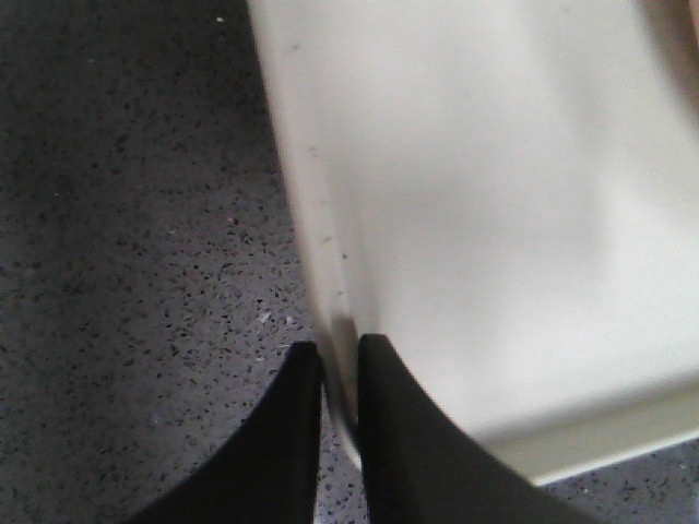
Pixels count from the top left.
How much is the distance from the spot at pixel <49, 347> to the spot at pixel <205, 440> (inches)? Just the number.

3

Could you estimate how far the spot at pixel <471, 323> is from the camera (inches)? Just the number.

6

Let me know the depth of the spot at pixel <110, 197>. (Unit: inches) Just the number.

8

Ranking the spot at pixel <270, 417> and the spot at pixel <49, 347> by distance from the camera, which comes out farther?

spot at pixel <49, 347>

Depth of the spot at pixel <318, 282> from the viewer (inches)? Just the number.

6

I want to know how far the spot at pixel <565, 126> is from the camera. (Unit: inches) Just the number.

6

